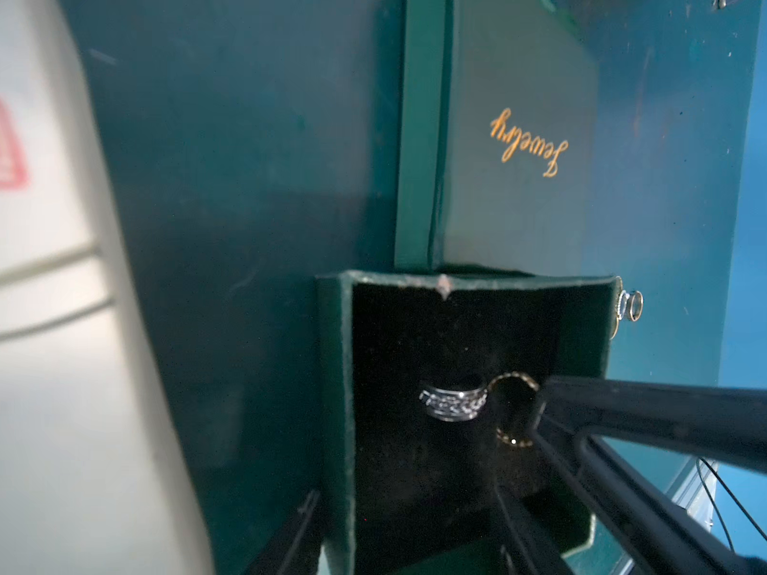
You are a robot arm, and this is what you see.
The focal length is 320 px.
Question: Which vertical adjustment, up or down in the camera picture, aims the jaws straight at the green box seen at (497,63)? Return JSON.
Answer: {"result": "up"}

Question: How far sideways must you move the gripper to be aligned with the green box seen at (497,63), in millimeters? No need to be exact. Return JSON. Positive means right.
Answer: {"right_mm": 25}

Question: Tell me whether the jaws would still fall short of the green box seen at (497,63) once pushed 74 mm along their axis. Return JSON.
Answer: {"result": false}

